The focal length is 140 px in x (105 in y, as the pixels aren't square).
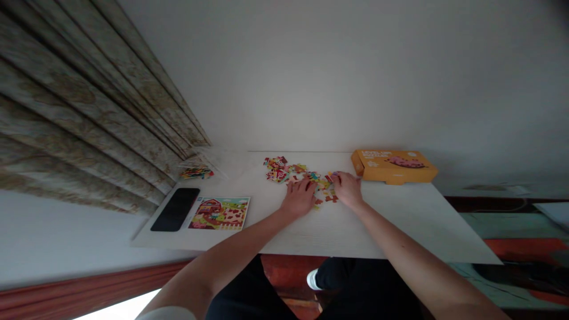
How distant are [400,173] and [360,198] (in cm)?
20.9

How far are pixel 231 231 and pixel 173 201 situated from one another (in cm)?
25.0

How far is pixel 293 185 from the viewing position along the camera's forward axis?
0.479 m

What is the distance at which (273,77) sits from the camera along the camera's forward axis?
0.600 metres

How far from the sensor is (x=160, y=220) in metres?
0.417

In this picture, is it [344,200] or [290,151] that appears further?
[290,151]

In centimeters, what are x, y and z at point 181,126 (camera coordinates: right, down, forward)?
(-34.5, -15.4, 47.3)

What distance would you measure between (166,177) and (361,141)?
2.533 ft

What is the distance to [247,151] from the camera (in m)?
0.585

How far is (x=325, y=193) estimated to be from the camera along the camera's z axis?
459mm

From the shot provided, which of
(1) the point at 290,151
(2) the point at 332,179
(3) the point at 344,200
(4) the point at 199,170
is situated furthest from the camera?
(1) the point at 290,151

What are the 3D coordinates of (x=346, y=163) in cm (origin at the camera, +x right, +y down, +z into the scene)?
(27.2, 1.9, 58.9)

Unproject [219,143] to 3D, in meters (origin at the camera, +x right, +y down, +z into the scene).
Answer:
(-0.270, -0.099, 0.594)

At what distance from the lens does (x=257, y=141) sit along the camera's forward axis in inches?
23.73

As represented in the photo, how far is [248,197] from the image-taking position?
0.445 m

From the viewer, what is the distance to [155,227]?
1.298 ft

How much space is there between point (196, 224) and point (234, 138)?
1.386 feet

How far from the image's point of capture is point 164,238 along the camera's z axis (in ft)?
1.232

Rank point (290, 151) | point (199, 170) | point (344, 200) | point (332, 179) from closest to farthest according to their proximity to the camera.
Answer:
point (344, 200), point (332, 179), point (199, 170), point (290, 151)

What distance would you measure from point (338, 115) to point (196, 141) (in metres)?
0.622

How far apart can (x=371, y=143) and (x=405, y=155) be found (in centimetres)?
14.8

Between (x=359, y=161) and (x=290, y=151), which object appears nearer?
(x=359, y=161)
